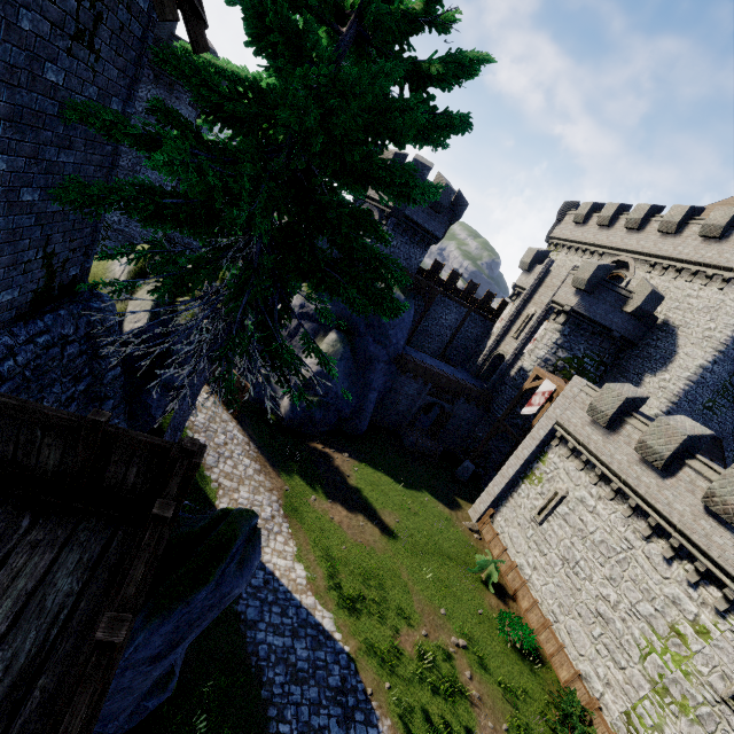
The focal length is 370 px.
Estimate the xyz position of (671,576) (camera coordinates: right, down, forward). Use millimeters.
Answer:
(11570, 7953, 13945)

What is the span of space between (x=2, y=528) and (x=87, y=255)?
5.63m

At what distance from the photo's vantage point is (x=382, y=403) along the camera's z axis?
27.5 meters

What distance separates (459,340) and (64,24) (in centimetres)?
3234

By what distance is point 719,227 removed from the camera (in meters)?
22.2

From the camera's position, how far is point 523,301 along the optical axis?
3008 cm

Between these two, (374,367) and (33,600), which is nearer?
(33,600)

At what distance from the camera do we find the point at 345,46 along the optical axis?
17.7ft

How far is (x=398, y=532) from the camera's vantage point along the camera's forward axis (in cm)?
1883

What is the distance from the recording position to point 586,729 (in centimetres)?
1301

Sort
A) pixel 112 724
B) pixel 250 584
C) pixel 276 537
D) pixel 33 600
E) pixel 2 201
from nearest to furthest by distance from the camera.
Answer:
pixel 33 600 < pixel 2 201 < pixel 112 724 < pixel 250 584 < pixel 276 537

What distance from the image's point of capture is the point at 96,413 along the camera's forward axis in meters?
3.82

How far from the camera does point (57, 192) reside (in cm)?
444

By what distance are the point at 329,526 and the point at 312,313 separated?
1273 centimetres

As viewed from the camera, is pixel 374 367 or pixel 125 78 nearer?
pixel 125 78

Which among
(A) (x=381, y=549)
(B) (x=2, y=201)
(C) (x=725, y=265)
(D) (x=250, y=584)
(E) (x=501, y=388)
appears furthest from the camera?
(E) (x=501, y=388)

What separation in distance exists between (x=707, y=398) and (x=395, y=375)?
1887cm

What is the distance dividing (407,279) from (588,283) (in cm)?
2380

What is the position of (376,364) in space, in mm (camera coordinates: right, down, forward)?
(668, -197, 25156)

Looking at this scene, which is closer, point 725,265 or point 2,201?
point 2,201

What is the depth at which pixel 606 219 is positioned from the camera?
99.7 ft

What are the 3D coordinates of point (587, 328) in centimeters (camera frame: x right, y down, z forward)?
(1524, -265, 2533)

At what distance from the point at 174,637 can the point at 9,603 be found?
3.49 meters
